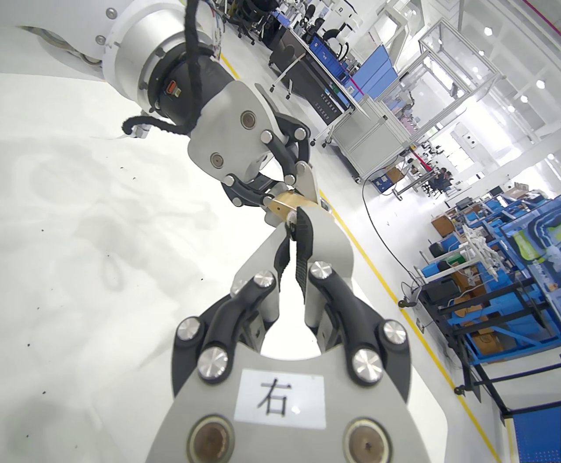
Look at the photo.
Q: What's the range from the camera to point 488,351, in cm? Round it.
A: Roughly 214 centimetres from the viewpoint.
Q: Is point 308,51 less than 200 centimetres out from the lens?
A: No.
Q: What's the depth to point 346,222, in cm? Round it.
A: I'd estimate 234 centimetres.
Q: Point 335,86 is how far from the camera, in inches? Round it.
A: It's about 117 inches away.
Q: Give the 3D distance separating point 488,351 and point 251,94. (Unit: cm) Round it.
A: Around 342 centimetres, point to point.
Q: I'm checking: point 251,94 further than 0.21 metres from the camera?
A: No.
